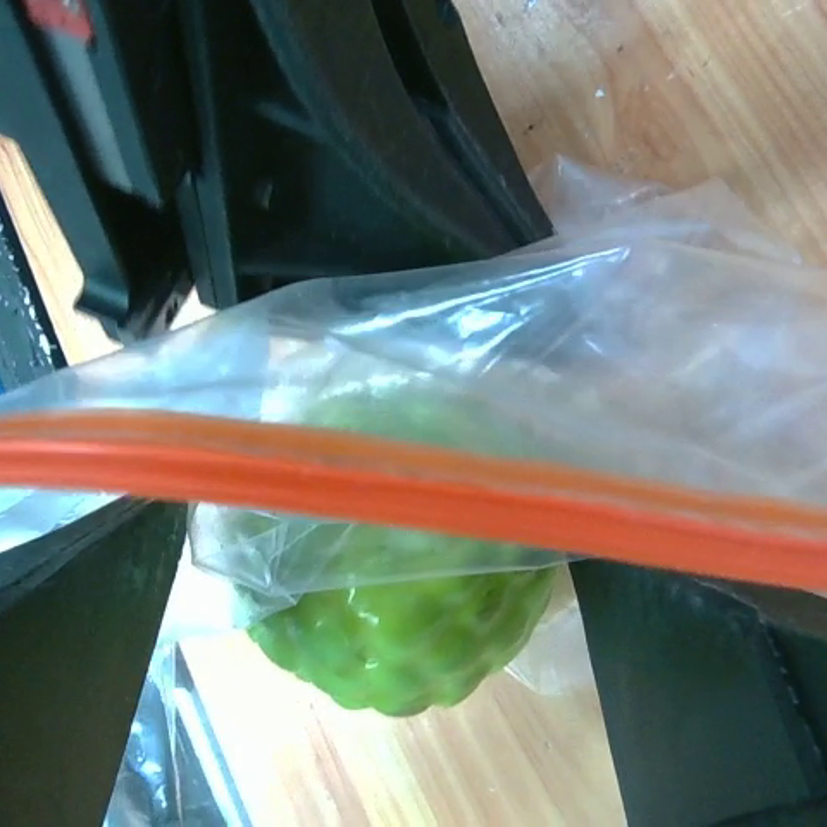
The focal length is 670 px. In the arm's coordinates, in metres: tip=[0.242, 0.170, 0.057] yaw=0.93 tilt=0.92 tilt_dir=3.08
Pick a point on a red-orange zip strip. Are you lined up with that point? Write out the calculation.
Red-orange zip strip: at (390, 490)
Where the gripper would land if lowered straight down: (372, 497)
Error right in the image ≈ 0.042 m
Error up in the image ≈ 0.019 m
Image right, in the arm's axes = (cos(yaw), sin(yaw)) = (cos(0.93), sin(0.93)) = (0.598, 0.802)
Image up, in the arm's axes = (-sin(yaw), cos(yaw)) = (-0.802, 0.598)
Move = error right × image right + error up × image up = 0.042 × (0.598, 0.802) + 0.019 × (-0.802, 0.598) = (0.010, 0.045) m
Goal = tip + move = (0.242, 0.170) + (0.010, 0.045) = (0.252, 0.215) m
Distance to move = √(0.010² + 0.045²) = 0.046 m
Lined up (within 0.02 m)? 0.046 ≥ 0.02, so no
